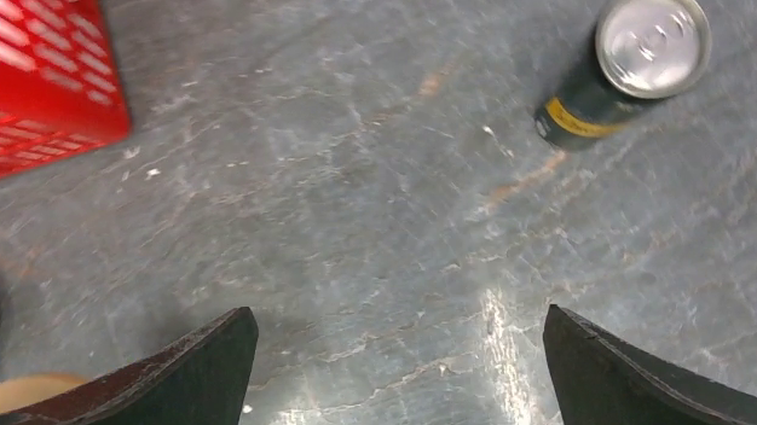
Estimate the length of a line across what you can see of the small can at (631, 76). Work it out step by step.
Physical size ~ 4.6 cm
Opposite edges: (586, 46), (665, 98)
Size in the image = sqrt((665 - 586)**2 + (98 - 46)**2) = 95 px
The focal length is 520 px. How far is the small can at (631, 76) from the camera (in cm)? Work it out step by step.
Distance from the camera = focal length * physical size / size in the image = 520 * 4.6 / 95 = 25.2 cm
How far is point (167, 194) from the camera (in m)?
0.42
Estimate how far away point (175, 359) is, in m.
0.10
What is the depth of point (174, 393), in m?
0.10
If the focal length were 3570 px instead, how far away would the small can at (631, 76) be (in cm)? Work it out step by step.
Distance from the camera = focal length * physical size / size in the image = 3570 * 4.6 / 95 = 172.9 cm
